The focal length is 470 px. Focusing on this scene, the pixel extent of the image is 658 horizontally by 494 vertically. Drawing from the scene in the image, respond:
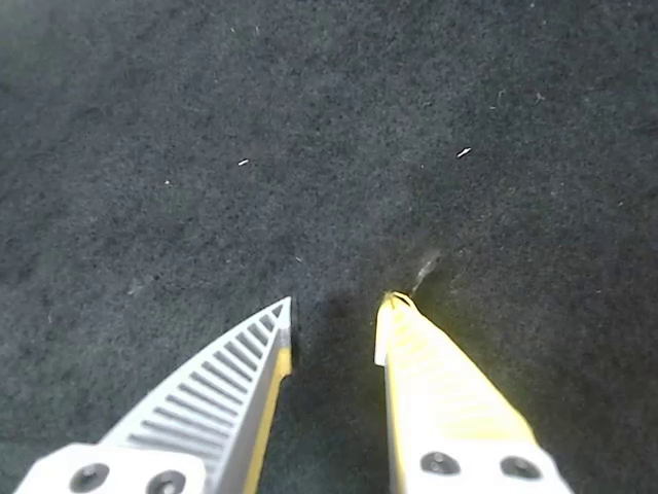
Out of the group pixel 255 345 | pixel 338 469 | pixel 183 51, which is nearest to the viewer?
pixel 255 345

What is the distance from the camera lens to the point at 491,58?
148mm

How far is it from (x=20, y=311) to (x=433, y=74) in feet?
0.479

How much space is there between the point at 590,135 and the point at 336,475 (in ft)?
0.413

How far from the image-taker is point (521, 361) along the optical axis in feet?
0.441

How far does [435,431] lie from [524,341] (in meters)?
0.067

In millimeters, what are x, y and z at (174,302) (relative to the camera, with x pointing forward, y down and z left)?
(140, 18, 43)

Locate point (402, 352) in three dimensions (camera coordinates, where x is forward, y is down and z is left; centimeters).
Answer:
(10.6, 2.5, -1.9)

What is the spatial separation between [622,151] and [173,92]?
0.141m

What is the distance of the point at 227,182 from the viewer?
0.145m

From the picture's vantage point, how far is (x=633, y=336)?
0.135 meters

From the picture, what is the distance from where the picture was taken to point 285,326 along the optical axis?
0.114 m

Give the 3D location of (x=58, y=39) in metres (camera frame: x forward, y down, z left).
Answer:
(0.154, -0.066, 0.085)

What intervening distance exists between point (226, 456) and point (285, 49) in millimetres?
122

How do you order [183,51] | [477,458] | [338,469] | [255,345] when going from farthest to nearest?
[183,51], [338,469], [255,345], [477,458]

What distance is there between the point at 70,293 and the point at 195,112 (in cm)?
6.7

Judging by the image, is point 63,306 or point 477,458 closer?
point 477,458

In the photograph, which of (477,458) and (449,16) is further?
(449,16)

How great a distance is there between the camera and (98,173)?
0.482 ft

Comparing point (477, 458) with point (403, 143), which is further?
point (403, 143)

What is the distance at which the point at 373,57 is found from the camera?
0.150m

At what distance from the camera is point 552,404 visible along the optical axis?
0.133 meters

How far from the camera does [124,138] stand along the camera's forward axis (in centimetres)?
14.8
